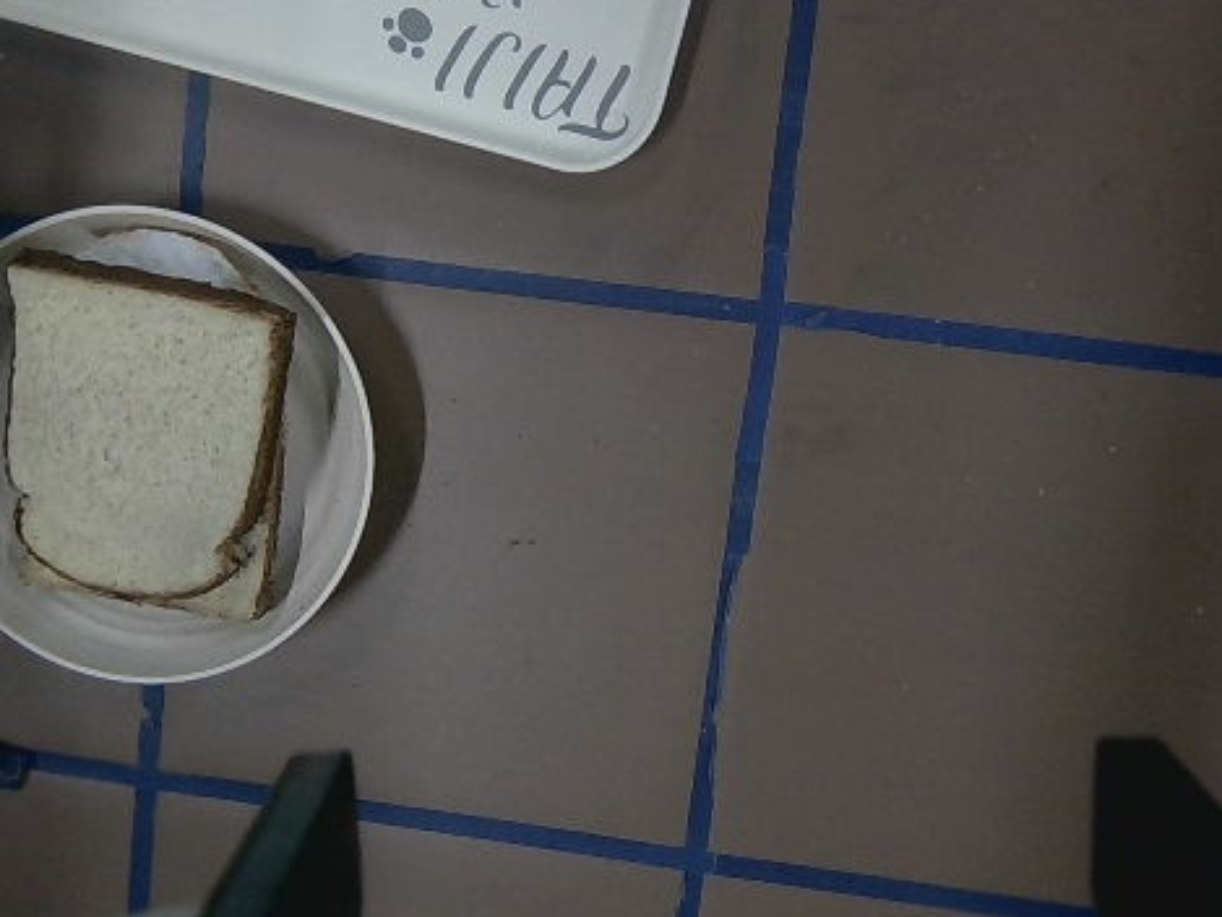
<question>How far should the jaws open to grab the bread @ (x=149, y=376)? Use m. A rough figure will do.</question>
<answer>0.11 meters.</answer>
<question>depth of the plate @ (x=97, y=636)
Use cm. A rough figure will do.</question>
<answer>52 centimeters.</answer>
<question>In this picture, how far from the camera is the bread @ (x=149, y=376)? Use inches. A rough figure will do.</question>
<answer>19 inches.</answer>
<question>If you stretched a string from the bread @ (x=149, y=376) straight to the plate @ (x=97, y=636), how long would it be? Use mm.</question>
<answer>125 millimeters.</answer>
